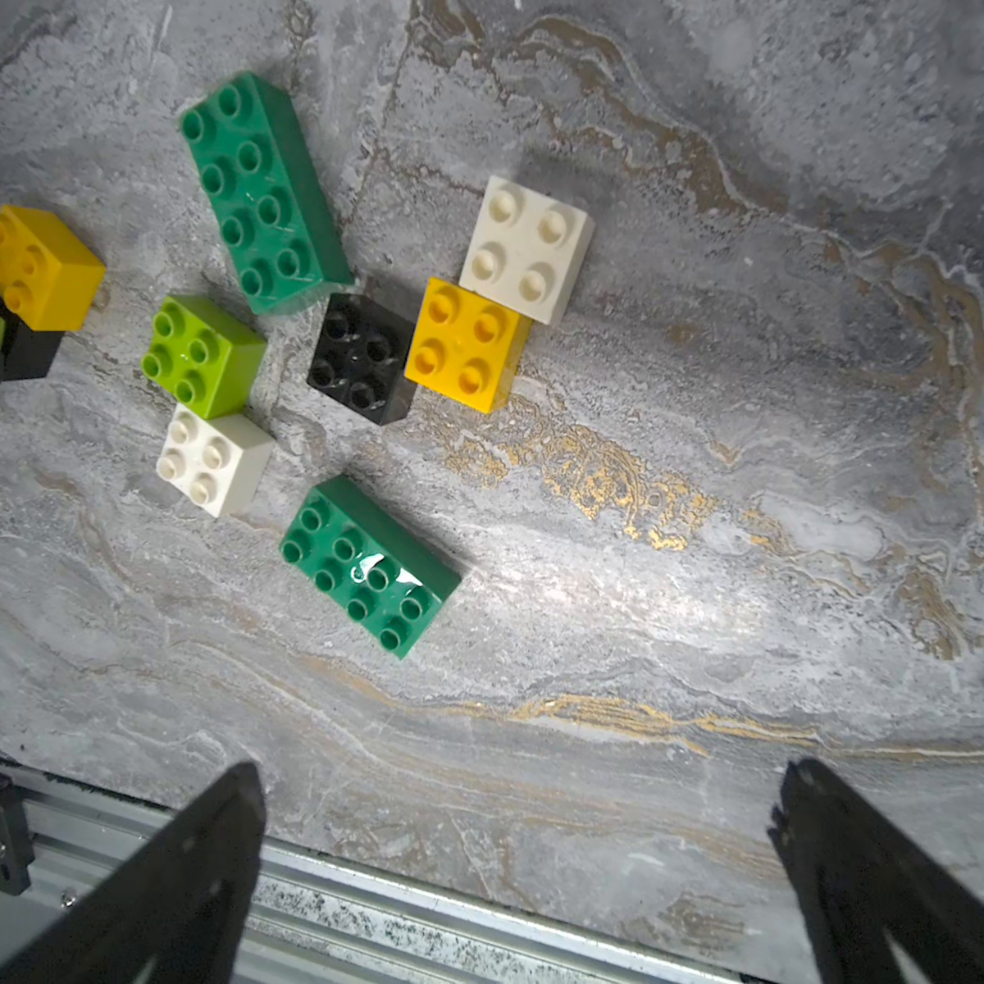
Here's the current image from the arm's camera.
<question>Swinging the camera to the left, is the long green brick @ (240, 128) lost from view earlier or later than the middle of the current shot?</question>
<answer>Later</answer>
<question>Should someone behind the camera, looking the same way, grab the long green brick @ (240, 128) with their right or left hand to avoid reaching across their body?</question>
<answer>Left</answer>
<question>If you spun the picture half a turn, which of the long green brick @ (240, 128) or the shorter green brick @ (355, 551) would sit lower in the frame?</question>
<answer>The long green brick</answer>
